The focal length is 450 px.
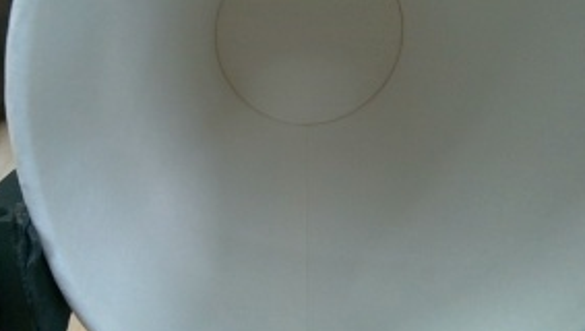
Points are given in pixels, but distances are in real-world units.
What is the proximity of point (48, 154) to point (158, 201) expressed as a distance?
27 millimetres

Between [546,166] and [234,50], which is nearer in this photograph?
[546,166]

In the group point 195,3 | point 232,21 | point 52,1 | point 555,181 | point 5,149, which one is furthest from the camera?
point 5,149

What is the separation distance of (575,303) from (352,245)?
0.041 metres

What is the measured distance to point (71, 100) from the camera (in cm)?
7.1

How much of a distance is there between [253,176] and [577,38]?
75 mm

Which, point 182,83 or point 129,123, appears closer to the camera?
point 129,123

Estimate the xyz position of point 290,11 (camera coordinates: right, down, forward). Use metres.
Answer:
(-0.001, -0.045, 0.128)

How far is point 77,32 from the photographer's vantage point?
6.8cm

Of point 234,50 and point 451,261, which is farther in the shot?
point 234,50

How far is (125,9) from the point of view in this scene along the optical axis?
0.078 m

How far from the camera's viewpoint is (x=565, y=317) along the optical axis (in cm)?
7.0

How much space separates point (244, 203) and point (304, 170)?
25mm

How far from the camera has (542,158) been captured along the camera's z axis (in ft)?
0.279

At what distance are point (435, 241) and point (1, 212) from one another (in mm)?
78

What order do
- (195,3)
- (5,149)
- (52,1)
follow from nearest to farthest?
(52,1) < (195,3) < (5,149)

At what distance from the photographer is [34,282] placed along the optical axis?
0.212 feet

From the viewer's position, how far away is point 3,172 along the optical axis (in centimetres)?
18.4

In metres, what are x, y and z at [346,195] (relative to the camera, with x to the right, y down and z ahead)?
(0.013, 0.007, 0.117)

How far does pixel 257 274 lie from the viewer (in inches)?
3.66

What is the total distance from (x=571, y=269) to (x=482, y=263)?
0.014 m

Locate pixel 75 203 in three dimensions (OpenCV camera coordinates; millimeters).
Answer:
(-36, 6, 72)

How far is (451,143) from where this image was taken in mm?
103
